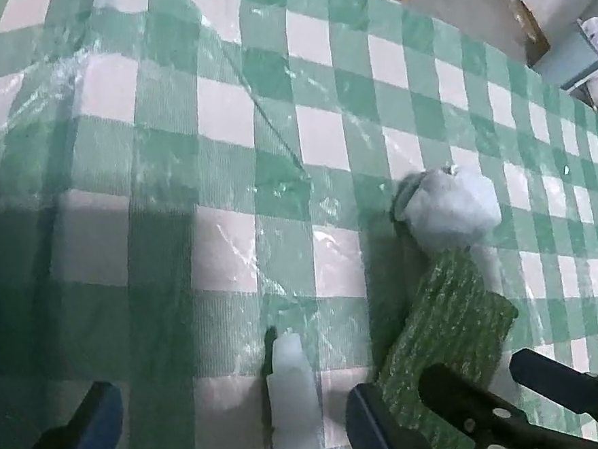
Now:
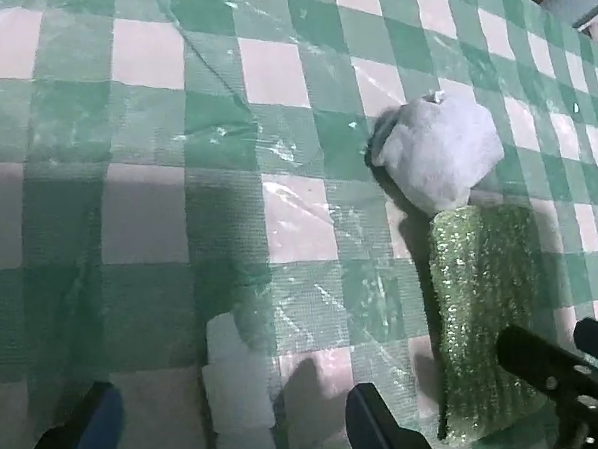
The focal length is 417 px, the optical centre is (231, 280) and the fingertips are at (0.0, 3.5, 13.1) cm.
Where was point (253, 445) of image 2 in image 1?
[301, 440]
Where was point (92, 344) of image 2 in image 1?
[182, 354]
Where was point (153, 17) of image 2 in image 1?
[228, 79]
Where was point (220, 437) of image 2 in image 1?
[276, 432]
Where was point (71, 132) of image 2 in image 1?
[167, 175]
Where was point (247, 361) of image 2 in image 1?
[303, 372]
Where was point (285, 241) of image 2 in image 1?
[328, 281]
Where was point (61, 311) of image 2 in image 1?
[158, 325]
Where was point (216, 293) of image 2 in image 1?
[275, 318]
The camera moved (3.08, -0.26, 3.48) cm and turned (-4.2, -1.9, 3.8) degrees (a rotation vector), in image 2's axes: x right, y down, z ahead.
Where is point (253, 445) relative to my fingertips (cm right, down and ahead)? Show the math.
Match in image 1: (301, 440)
Lens distortion: small
Corrected for the turn = (301, 440) rotated by (4.2, 1.9, -3.8) degrees = (323, 401)
Shift in x = 323 - 253 = 70 px
Pixels from centre = 323 - 231 = 92 px
Depth = (focal length * move right - pixels from centre * move ahead) / shift = (417 * 3.08 - 92 * 3.48) / 70 = (1284.36 - 320.16) / 70 = 964.2 / 70 = 13.8 cm
Right of the camera ~ 0.7 cm
Down from the camera ~ 5.7 cm
Offset = (right, down, depth) - fingertips = (0.7, 5.7, 13.8) - (0.0, 3.5, 13.1) = (0.7, 2.2, 0.7) cm
Between the fingers? no
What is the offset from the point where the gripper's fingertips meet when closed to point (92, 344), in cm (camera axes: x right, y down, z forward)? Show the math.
Match in image 1: (182, 354)
Lens distortion: small
Corrected for the turn = (182, 354) rotated by (4.2, 1.9, -3.8) degrees = (200, 325)
Shift in x = 200 - 92 = 108 px
Pixels from centre = 200 - 231 = -31 px
Depth = (focal length * move right - pixels from centre * move ahead) / shift = (417 * 3.08 - (-31) * 3.48) / 108 = (1284.36 - (-107.88)) / 108 = 1392.24 / 108 = 12.9 cm
Right of the camera ~ -4.5 cm
Down from the camera ~ 2.1 cm
Offset = (right, down, depth) - fingertips = (-4.5, 2.1, 12.9) - (0.0, 3.5, 13.1) = (-4.5, -1.4, -0.2) cm
Between the fingers? maybe
